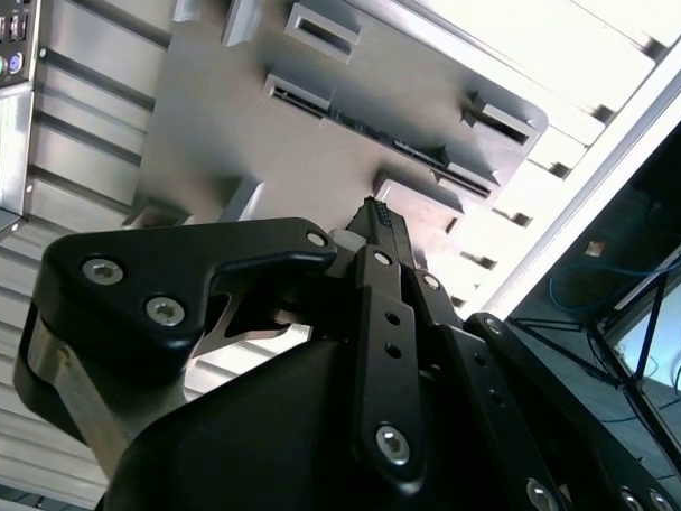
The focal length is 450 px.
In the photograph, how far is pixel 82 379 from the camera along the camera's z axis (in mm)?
73

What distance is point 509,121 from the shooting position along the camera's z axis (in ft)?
0.773

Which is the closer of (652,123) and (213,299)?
(213,299)

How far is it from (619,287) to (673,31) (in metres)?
1.143

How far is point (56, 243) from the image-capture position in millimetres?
78

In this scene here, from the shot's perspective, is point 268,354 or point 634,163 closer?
point 634,163

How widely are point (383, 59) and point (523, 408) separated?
0.672 ft

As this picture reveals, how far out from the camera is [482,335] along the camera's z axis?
11.8cm

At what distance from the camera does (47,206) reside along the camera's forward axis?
1.023 feet

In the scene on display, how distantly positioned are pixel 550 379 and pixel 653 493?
30mm

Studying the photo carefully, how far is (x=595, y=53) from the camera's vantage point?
243 mm

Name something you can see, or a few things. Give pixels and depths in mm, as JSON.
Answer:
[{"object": "tray", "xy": [213, 138], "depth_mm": 274}, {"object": "ram", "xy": [380, 136], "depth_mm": 256}]

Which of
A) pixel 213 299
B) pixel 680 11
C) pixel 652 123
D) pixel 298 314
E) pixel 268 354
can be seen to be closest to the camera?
pixel 213 299

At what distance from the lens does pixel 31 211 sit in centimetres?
31.4

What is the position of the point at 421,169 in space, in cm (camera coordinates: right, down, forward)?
(5.1, -5.3, 27.7)

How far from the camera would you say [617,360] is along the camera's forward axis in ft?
3.716

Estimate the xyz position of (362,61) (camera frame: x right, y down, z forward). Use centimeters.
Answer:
(1.2, -10.8, 24.7)

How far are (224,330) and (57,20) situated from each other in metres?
0.248
